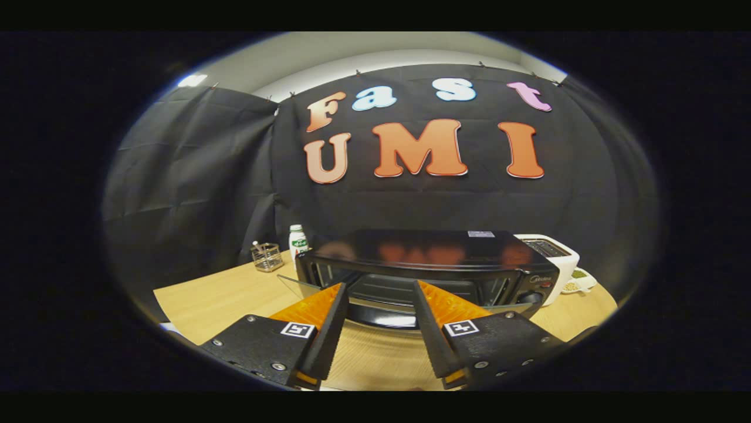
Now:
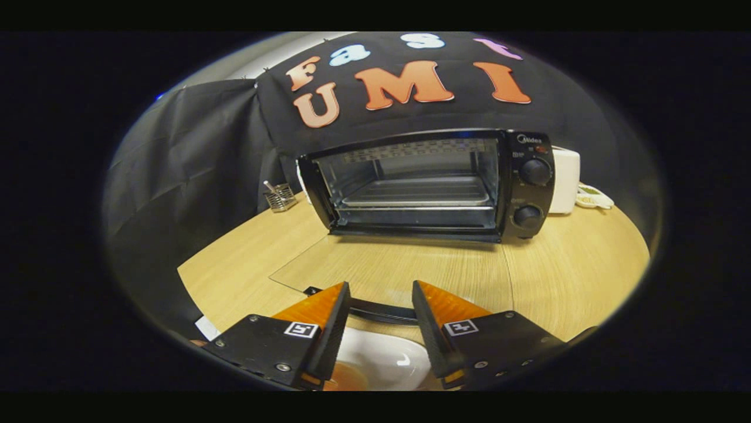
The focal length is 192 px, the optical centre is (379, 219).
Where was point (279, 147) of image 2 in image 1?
[277, 193]
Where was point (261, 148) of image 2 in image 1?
[259, 190]
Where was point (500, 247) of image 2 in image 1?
hidden
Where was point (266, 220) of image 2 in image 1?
[249, 277]
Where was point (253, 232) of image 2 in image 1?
[235, 287]
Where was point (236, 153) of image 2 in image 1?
[234, 188]
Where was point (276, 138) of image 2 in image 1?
[277, 183]
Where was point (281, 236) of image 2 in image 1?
[264, 305]
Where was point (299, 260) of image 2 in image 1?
hidden
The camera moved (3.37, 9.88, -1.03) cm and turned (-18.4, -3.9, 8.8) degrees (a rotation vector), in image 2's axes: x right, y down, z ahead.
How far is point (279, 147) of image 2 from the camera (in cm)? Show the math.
Same point in image 1: (277, 193)
Lens distortion: too large to triangulate
Depth by eye ≈ 109.8 cm
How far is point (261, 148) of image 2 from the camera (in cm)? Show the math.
Same point in image 1: (259, 190)
Lens distortion: too large to triangulate
Depth by eye ≈ 102.3 cm
